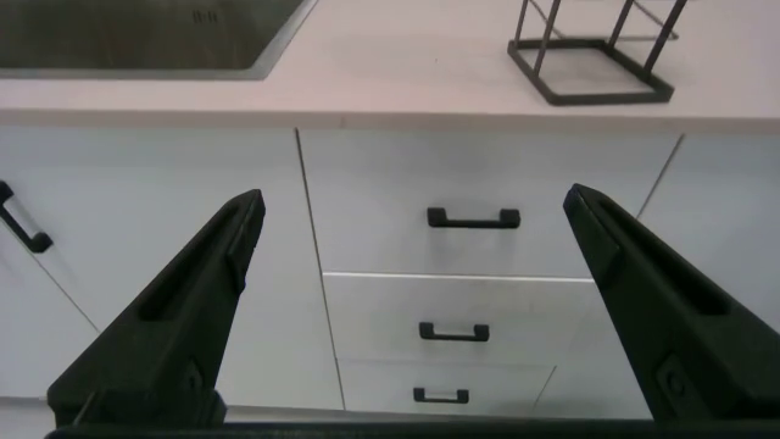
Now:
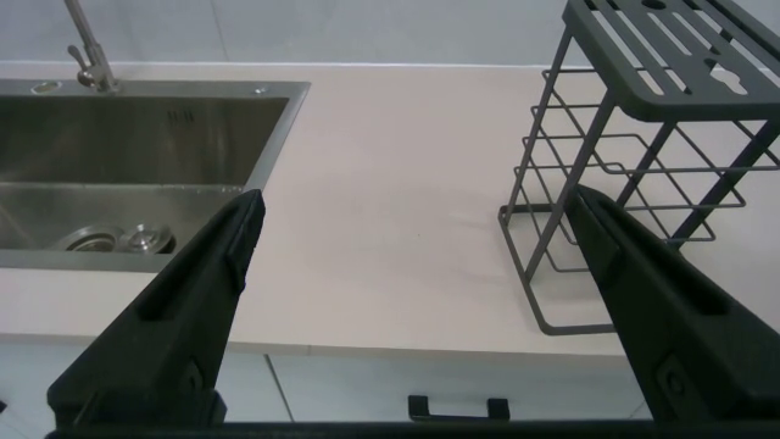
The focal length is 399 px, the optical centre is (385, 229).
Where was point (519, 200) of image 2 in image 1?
[523, 39]
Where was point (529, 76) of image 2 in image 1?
out of view
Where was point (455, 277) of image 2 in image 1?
[469, 71]
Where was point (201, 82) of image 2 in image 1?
out of view
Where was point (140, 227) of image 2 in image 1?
hidden
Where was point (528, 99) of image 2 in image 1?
out of view
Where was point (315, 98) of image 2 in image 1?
out of view
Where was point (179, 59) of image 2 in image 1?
out of view
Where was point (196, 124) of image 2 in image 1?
[219, 23]
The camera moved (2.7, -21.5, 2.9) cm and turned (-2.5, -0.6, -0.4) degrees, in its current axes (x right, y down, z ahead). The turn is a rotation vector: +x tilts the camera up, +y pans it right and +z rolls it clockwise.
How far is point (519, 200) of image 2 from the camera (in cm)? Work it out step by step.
In image 1: (523, 39)
Lens distortion: small
Without the rotation = (523, 39) rotated by (2.5, 0.6, 0.4) degrees = (532, 17)
Shift in y = 17 - 200 = -183 px
Pixels from centre = 17 - 229 = -212 px
Depth = (focal length × move down - pixels from centre × move ahead) / shift = (399 × (-21.5) - (-212) × 2.9) / (-183) = (-8578.5 - (-614.8)) / (-183) = -7963.7 / (-183) = 43.5 cm
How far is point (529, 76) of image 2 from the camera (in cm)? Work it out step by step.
In image 1: out of view, so can't triangulate
Depth by eye ≈ 64.7 cm
